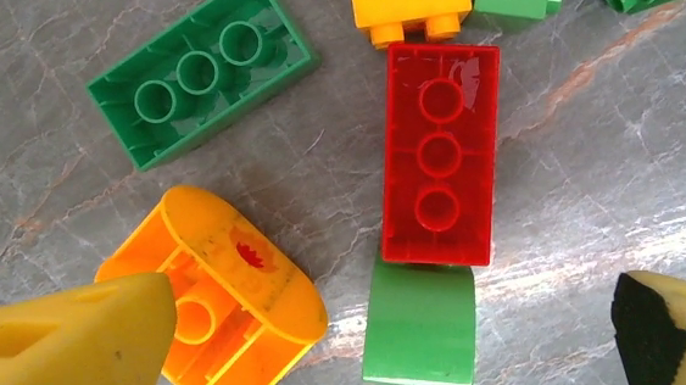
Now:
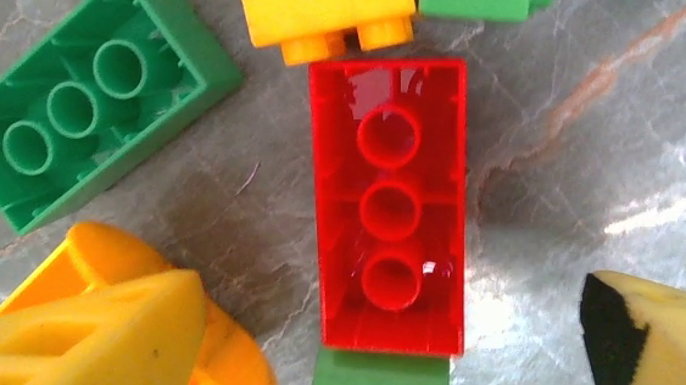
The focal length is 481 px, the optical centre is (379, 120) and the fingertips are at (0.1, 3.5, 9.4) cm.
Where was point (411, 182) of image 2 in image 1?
[455, 135]
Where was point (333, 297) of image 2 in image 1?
[392, 222]
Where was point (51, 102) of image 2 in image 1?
[180, 66]
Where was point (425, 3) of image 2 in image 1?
[479, 3]
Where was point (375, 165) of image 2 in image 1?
[430, 121]
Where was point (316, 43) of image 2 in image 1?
[396, 29]
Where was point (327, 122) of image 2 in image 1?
[396, 88]
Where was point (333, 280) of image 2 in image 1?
[393, 209]
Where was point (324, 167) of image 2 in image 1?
[393, 121]
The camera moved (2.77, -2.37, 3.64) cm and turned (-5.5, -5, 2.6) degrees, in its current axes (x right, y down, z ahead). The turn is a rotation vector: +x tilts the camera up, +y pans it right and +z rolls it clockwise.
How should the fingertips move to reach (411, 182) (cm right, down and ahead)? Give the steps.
Same point in image 1: (455, 135)
Lens distortion: small
With the camera's turn undone = (455, 135) rotated by (5.5, 5, -2.6) degrees = (499, 84)
Shift in y = 84 - 182 = -98 px
Pixels from centre = 84 - 120 = -36 px
Depth = (focal length × move down - pixels from centre × move ahead) / shift = (481 × (-2.37) - (-36) × 3.64) / (-98) = (-1139.97 - (-131.04)) / (-98) = -1008.93 / (-98) = 10.3 cm
Right of the camera = (x - centre x) × depth / focal length = (411 - 379) × 10.3 / 481 = 0.7 cm
Down from the camera = (y - centre y) × depth / focal length = (182 - 120) × 10.3 / 481 = 1.3 cm
Offset = (right, down, depth) - fingertips = (0.7, 1.3, 10.3) - (0.1, 3.5, 9.4) = (0.6, -2.2, 0.9) cm
Between the fingers? no
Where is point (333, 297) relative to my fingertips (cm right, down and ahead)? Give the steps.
Same point in image 1: (392, 222)
Lens distortion: small
With the camera's turn undone = (392, 222) rotated by (5.5, 5, -2.6) degrees = (437, 173)
Shift in y = 173 - 297 = -124 px
Pixels from centre = 173 - 120 = 53 px
Depth = (focal length × move down - pixels from centre × move ahead) / shift = (481 × (-2.37) - 53 × 3.64) / (-124) = (-1139.97 - 192.92) / (-124) = -1332.89 / (-124) = 10.7 cm
Right of the camera = (x - centre x) × depth / focal length = (333 - 379) × 10.7 / 481 = -1.0 cm
Down from the camera = (y - centre y) × depth / focal length = (297 - 120) × 10.7 / 481 = 3.9 cm
Offset = (right, down, depth) - fingertips = (-1.0, 3.9, 10.7) - (0.1, 3.5, 9.4) = (-1.1, 0.4, 1.3) cm
Between the fingers? maybe
